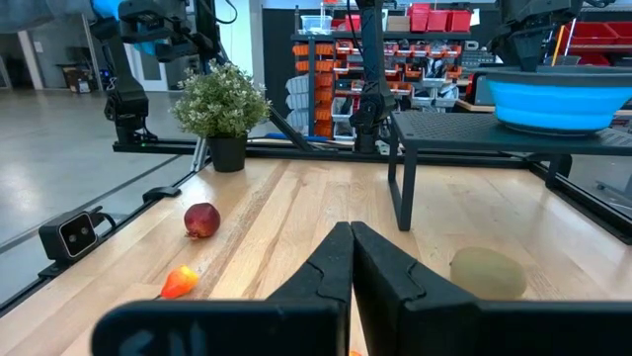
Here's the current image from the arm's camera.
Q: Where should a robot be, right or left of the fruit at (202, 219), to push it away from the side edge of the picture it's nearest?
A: left
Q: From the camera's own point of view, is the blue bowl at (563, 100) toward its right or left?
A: right
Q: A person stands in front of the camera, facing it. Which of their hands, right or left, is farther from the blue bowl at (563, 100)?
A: right
